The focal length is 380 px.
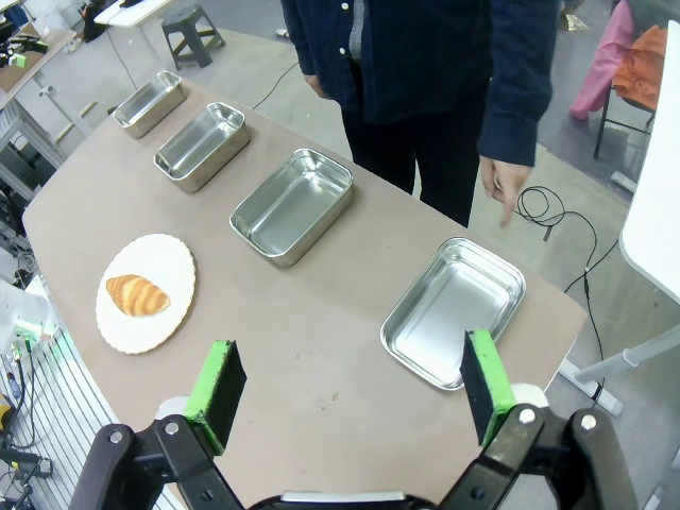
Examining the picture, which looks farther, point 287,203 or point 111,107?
point 111,107

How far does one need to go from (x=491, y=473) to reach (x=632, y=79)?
1.850m

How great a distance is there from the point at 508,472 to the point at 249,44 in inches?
116.82

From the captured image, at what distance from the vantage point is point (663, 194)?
525 mm

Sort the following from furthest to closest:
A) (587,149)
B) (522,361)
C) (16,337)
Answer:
(587,149) > (16,337) > (522,361)

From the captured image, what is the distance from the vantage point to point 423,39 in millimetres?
517

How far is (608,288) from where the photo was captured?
1282 mm

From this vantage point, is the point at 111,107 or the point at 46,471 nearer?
the point at 46,471

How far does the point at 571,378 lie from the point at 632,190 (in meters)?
0.963

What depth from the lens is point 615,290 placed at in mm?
1270

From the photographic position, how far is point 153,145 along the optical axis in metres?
0.787

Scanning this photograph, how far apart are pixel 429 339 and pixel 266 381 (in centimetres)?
23.2

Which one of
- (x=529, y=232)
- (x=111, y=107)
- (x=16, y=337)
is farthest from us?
(x=111, y=107)

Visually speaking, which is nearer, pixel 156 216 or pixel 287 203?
pixel 287 203

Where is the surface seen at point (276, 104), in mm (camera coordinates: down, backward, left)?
(-916, -2080, 369)

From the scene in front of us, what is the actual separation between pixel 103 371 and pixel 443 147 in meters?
0.842

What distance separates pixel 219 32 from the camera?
263.3 cm

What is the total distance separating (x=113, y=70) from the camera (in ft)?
8.859

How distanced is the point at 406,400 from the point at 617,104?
220.4cm

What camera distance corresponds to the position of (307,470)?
449mm

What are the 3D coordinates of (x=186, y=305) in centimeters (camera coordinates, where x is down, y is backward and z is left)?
(6.8, -57.4, 24.4)

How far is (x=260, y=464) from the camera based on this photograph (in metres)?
0.462

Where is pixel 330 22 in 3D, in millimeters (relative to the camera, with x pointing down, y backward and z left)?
(-396, -549, 16)
